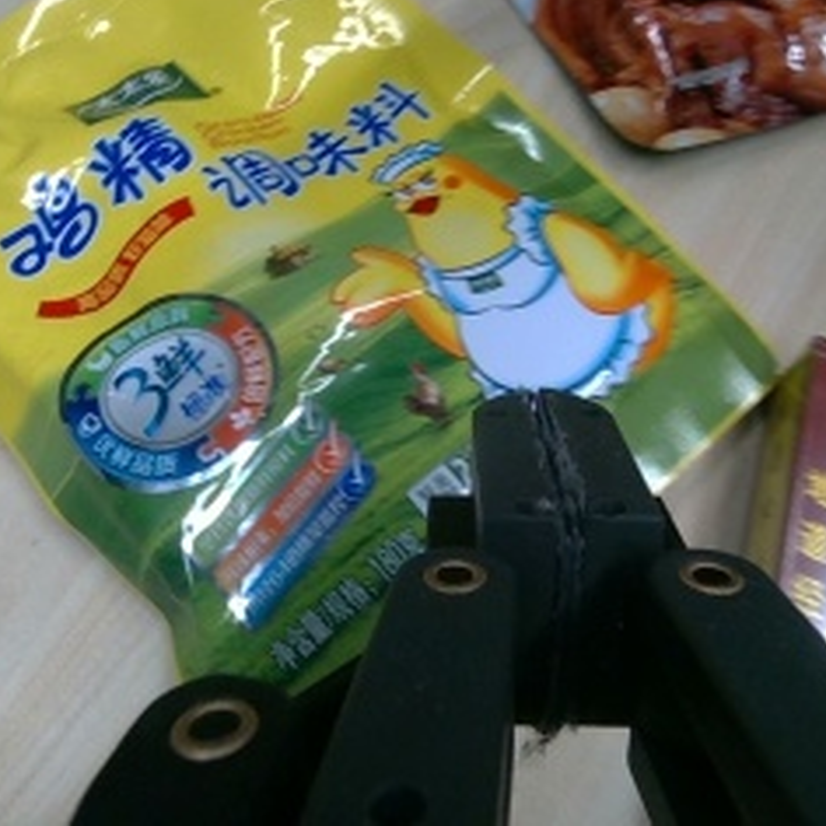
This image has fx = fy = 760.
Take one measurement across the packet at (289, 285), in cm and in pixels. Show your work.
True size ≈ 14.5 cm
Edges: (38, 489), (520, 99)
Size in the image = √((520 − 38)² + (489 − 99)²) = 620 px
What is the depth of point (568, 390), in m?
0.15
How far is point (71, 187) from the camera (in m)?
0.17
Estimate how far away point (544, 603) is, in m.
0.08
